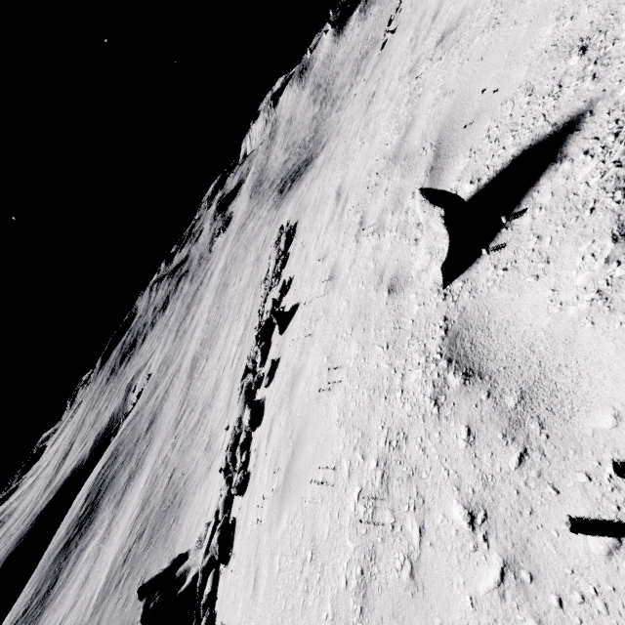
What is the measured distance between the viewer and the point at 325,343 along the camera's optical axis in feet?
15.5

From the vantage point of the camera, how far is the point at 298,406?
16.1 ft

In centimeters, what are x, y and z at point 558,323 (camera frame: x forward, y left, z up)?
(145, -114, -5)

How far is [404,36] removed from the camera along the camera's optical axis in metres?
9.70

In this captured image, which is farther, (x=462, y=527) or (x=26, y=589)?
(x=26, y=589)

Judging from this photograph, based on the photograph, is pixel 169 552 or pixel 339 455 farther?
pixel 169 552

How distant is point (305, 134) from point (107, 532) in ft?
260

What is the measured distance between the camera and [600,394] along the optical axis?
3.92ft

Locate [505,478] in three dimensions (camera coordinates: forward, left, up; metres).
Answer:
(1.42, -0.88, -0.75)

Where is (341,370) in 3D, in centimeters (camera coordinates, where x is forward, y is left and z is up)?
(375, -35, -70)

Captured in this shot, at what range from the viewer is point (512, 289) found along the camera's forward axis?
5.81ft

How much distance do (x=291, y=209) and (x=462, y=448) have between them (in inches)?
918

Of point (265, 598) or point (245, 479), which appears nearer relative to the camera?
point (265, 598)

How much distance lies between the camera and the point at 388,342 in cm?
290

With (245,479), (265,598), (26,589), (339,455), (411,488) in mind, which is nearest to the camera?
(411,488)

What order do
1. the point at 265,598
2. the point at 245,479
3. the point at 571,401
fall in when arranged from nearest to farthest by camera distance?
1. the point at 571,401
2. the point at 265,598
3. the point at 245,479

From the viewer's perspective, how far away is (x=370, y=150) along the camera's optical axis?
6.70 meters

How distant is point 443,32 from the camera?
5168mm

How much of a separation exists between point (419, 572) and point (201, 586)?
904 cm

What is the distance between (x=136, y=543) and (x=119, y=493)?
2589 cm

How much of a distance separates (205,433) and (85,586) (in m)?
23.5

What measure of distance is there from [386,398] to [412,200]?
1.61 metres

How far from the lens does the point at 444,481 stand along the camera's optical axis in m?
1.73
